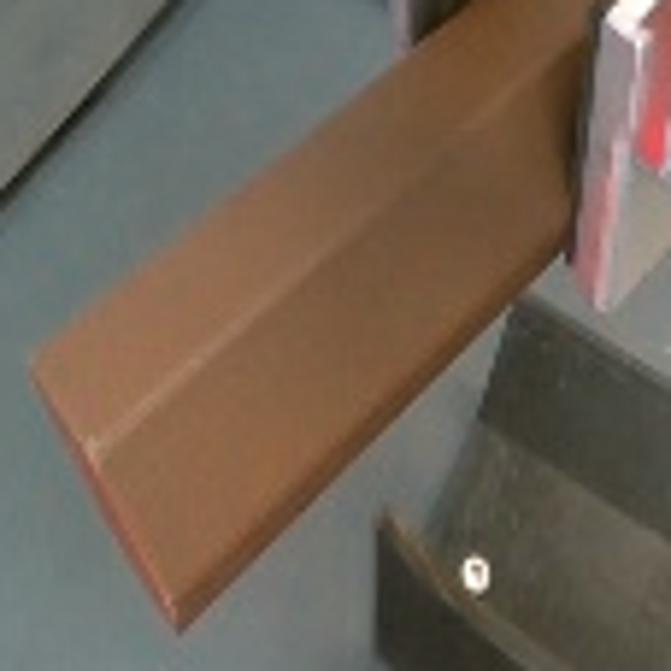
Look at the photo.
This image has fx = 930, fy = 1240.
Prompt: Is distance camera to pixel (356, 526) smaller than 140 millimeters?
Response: nope

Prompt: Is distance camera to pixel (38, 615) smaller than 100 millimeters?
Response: nope

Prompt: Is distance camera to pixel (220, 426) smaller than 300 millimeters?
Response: yep

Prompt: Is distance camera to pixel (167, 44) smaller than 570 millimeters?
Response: yep

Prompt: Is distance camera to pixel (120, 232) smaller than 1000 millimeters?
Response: yep

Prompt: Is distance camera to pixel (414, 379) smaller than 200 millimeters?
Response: yep

